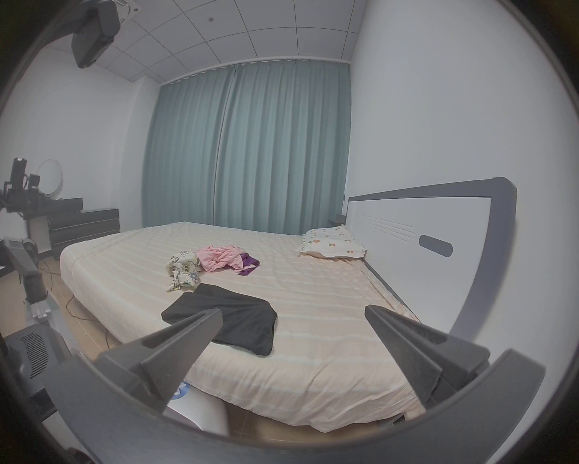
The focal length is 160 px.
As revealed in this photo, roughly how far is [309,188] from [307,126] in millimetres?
790

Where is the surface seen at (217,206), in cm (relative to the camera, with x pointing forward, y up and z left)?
(200.2, 35.4, 97.6)

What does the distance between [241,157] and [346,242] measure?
166.6 centimetres

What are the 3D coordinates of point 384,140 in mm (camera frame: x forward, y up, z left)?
(801, 580, -600)

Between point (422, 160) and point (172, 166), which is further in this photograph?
point (172, 166)

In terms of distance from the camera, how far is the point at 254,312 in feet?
1.34

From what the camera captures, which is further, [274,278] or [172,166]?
[172,166]

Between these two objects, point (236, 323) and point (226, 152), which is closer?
point (236, 323)

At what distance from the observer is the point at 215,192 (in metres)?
1.96

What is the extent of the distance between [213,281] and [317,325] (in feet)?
1.46

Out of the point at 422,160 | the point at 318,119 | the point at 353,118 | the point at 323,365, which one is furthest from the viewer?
the point at 318,119

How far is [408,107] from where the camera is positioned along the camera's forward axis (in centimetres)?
49.9

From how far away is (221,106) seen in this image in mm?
1737

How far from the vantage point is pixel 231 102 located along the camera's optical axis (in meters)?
1.72

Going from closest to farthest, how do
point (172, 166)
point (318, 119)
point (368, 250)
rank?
point (368, 250)
point (318, 119)
point (172, 166)

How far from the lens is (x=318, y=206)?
1.92 m

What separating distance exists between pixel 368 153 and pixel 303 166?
0.88 meters

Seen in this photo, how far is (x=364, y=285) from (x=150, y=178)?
3239 mm

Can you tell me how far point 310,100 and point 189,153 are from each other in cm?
182.5

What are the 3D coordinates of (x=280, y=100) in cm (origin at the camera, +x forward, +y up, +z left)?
(167.1, 171.9, 11.4)

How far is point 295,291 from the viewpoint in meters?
0.59

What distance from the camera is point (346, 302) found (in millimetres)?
531

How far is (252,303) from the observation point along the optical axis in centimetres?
45.9
